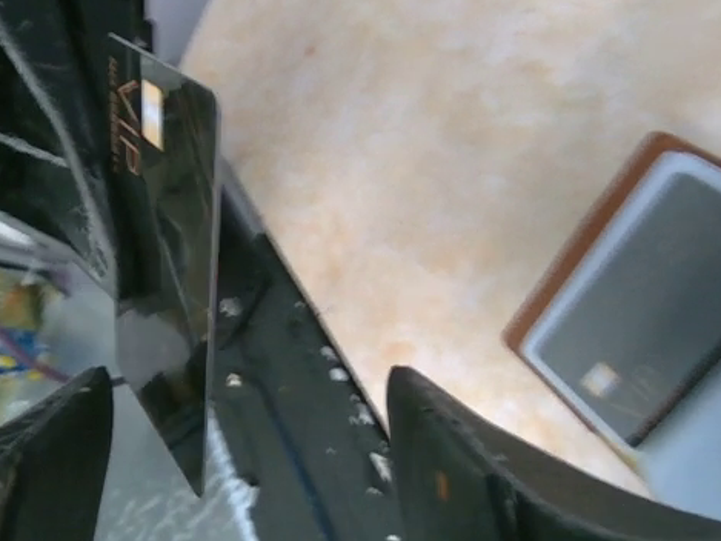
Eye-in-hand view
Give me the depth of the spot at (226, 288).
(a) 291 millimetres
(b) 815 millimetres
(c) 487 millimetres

c

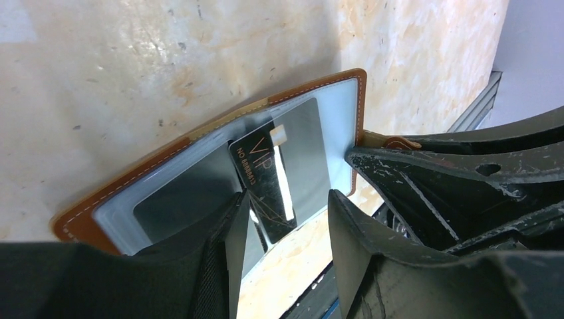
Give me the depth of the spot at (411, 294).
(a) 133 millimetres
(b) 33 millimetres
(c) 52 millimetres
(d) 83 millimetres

c

